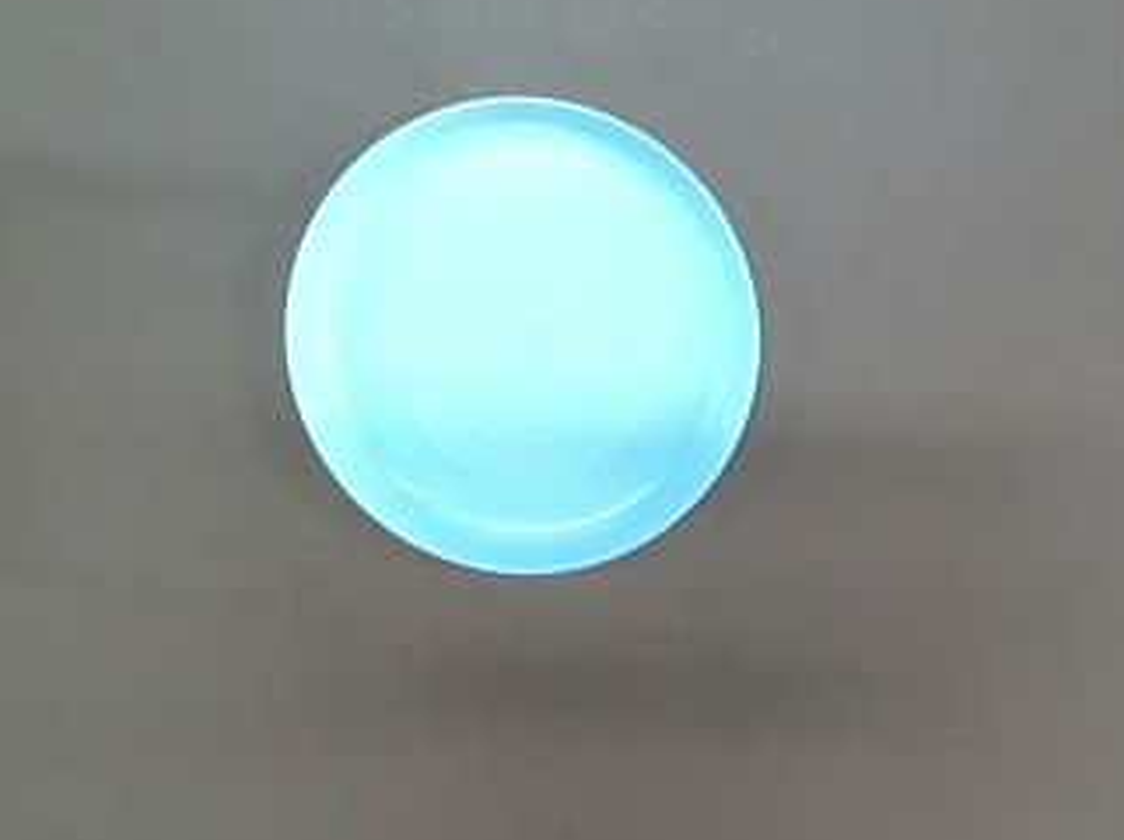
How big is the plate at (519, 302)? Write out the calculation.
True size ≈ 18.5 cm
Opposite edges: (521, 99), (521, 572)
Size in pixels = 572 − 99 = 473 px
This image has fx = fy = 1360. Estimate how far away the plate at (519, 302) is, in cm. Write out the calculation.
Depth = focal length × true size ÷ size in pixels = 1360 × 18.5 ÷ 473 = 53.2 cm
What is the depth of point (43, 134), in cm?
51.5
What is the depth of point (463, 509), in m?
0.567
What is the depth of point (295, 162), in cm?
52.4
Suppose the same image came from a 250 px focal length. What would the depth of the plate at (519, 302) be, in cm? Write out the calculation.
Depth = focal length × true size ÷ size in pixels = 250 × 18.5 ÷ 473 = 9.8 cm
